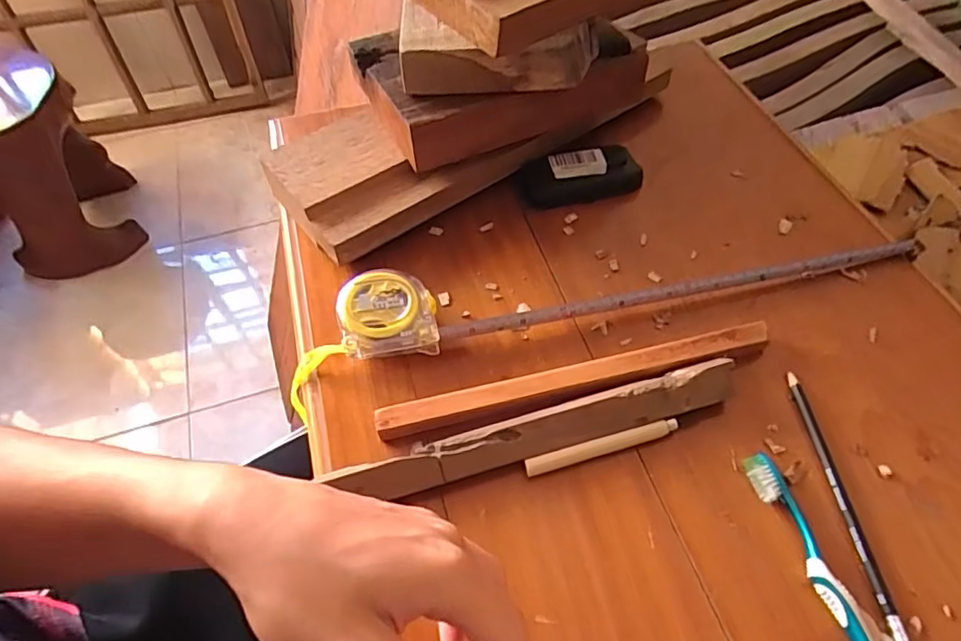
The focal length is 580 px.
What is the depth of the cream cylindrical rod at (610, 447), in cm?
38.4
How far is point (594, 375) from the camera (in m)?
0.396
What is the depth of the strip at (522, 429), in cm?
38.2
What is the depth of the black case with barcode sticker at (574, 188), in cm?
52.2
